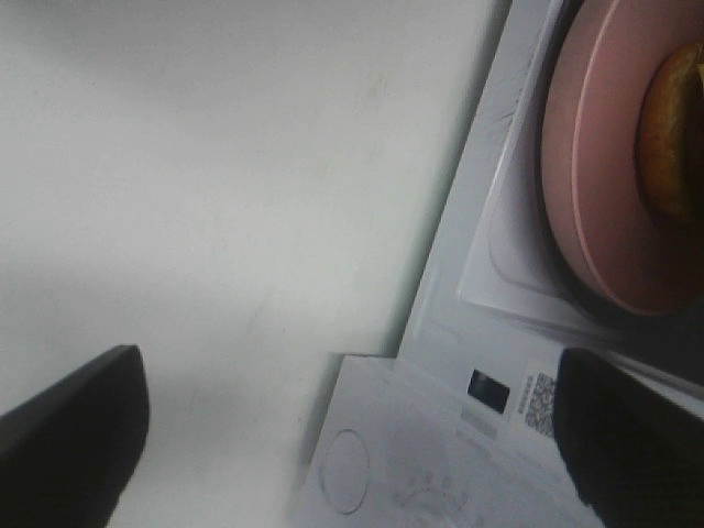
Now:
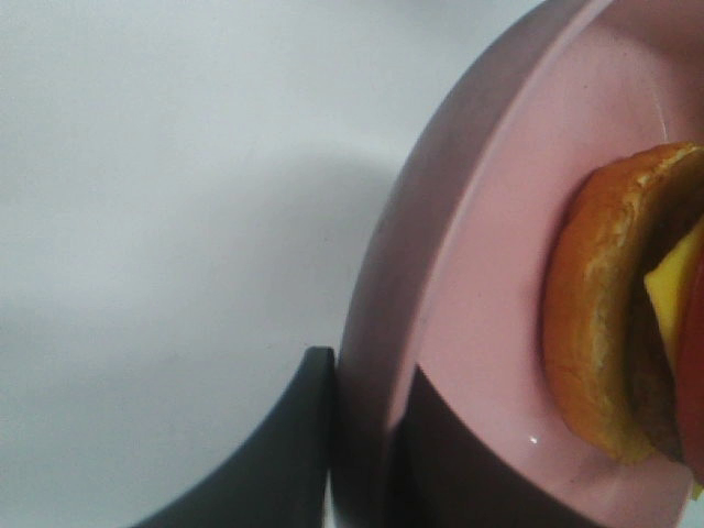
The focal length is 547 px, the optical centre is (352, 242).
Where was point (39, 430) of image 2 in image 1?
out of view
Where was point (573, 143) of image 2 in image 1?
out of view
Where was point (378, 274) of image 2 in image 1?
moved
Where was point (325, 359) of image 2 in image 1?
on the gripper
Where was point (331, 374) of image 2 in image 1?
on the gripper
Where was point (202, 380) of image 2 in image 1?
out of view
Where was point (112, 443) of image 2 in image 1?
out of view
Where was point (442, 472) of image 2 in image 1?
on the gripper
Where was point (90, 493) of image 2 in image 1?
out of view
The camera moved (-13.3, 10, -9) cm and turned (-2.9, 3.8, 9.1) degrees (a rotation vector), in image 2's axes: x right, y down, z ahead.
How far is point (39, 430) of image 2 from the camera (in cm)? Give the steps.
Match in image 1: out of view, so can't triangulate
Estimated depth ≈ 22.6 cm
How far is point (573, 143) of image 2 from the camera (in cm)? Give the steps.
Match in image 1: out of view, so can't triangulate
Estimated depth ≈ 15.5 cm
